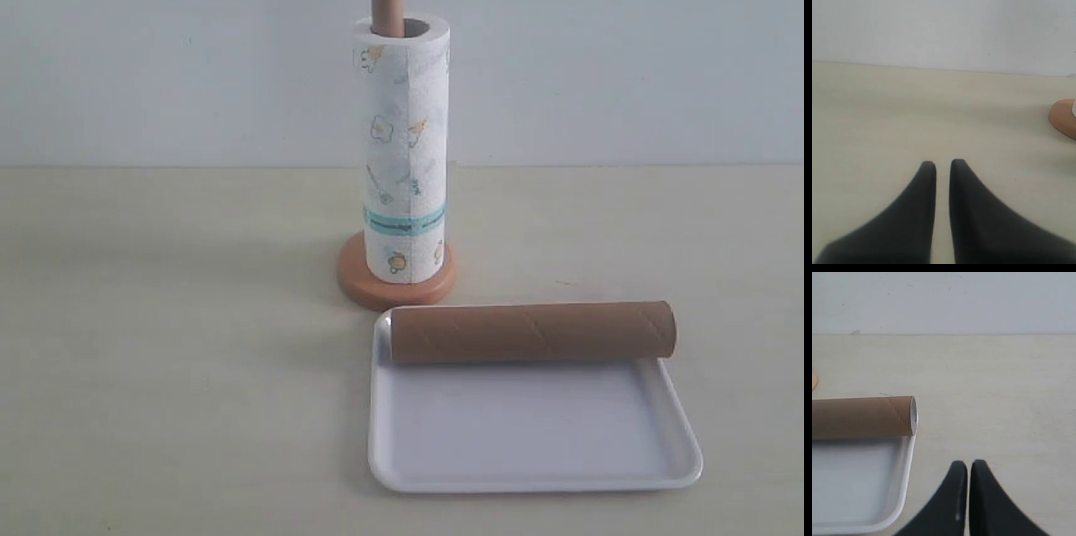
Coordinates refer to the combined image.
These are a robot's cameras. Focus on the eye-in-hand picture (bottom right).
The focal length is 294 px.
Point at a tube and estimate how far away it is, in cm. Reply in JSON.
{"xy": [847, 417], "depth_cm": 34.3}
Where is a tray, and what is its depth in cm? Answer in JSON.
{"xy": [842, 493], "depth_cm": 31.9}
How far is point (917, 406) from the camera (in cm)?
44.6
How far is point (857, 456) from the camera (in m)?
0.362
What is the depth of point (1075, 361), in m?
0.570
